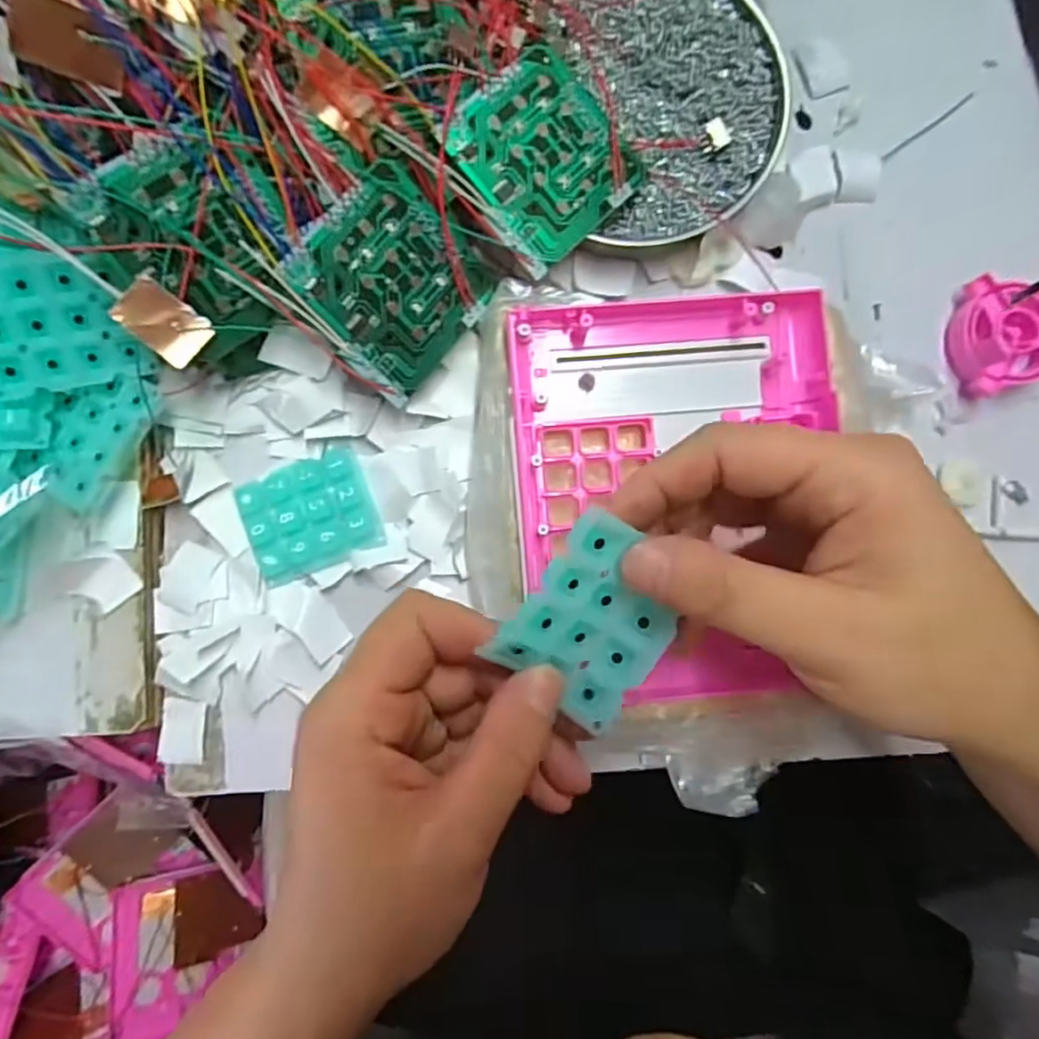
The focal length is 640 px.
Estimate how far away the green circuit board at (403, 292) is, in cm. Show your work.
Endpoints: (319, 218), (464, 332)
True span ~ 7.8 cm
Span in the image = sqrt((464 - 319)**2 + (332 - 218)**2) = 184 px
Depth = focal length * true span / span in the image = 640 * 7.8 / 184 = 27.1 cm
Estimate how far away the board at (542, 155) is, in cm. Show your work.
Endpoints: (477, 90), (595, 232)
True span ~ 7.9 cm
Span in the image = sqrt((595 - 477)**2 + (232 - 90)**2) = 185 px
Depth = focal length * true span / span in the image = 640 * 7.9 / 185 = 27.3 cm
